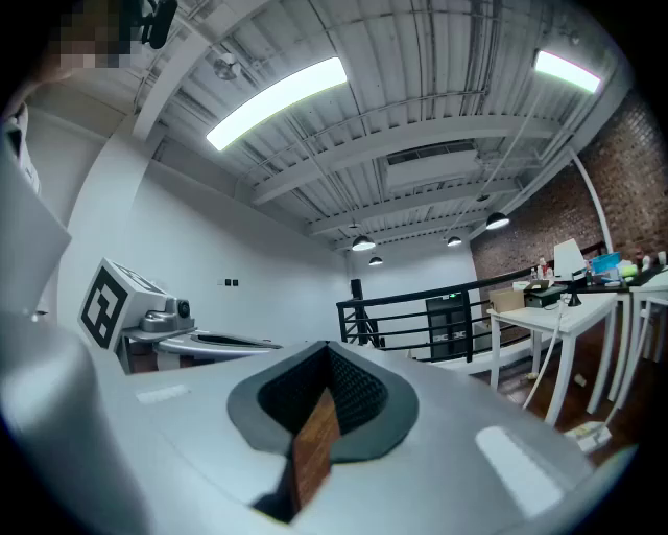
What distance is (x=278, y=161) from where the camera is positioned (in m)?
2.032

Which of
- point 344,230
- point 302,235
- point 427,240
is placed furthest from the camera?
point 427,240

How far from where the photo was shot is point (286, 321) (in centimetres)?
287.5

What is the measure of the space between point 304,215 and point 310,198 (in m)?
0.761

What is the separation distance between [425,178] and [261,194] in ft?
8.746

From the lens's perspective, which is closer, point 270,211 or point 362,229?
point 270,211

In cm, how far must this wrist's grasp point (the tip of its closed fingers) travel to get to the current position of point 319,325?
421.6

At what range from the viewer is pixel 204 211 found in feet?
5.500

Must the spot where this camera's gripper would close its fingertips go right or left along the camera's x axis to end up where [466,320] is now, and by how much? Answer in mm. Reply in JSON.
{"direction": "right", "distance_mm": 1467}

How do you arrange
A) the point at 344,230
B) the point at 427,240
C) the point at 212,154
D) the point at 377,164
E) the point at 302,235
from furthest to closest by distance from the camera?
the point at 427,240 → the point at 344,230 → the point at 302,235 → the point at 377,164 → the point at 212,154

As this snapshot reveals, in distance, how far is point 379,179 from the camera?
2.647 meters

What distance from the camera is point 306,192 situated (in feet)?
9.535

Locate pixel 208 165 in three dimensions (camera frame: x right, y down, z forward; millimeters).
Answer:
(-1706, -1391, 1677)

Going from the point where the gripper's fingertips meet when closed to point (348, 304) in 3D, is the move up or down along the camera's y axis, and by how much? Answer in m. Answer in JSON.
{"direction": "down", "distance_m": 0.432}

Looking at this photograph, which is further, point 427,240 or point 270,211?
point 427,240

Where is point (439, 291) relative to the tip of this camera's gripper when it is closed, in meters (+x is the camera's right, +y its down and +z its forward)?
(1.186, 0.230, 1.370)

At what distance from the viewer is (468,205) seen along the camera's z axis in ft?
11.875

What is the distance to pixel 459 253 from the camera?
5.346 metres

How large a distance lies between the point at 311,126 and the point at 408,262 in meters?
5.957

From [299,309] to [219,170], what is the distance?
2935 mm

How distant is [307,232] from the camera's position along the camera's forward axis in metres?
4.105

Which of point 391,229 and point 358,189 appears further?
point 391,229

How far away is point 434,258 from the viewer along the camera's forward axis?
5722 mm

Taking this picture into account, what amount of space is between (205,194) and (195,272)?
1.033 metres

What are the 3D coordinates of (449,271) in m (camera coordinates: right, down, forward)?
(4.811, 0.266, 5.460)

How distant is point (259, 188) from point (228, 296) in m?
1.766

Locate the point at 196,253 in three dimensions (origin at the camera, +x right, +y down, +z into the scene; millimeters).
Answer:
(-1594, -134, 1566)
